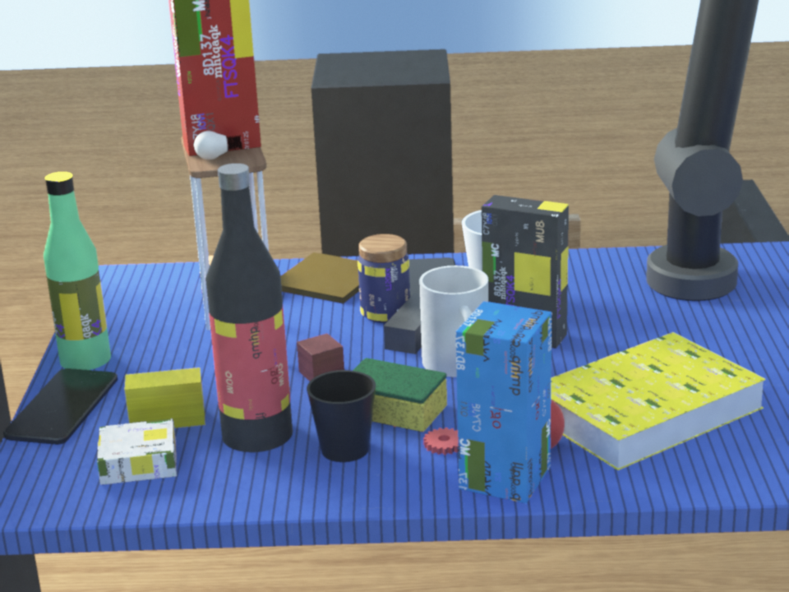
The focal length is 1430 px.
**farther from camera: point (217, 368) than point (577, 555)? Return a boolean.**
False

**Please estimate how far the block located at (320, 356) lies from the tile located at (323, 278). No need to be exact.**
27 centimetres.

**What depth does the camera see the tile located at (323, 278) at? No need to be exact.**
186 centimetres.

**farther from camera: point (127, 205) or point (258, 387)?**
Point (127, 205).

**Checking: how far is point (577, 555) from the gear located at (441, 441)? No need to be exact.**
138 centimetres.

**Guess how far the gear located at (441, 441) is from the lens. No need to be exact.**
149 centimetres.

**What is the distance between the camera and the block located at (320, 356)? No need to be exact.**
161 centimetres.

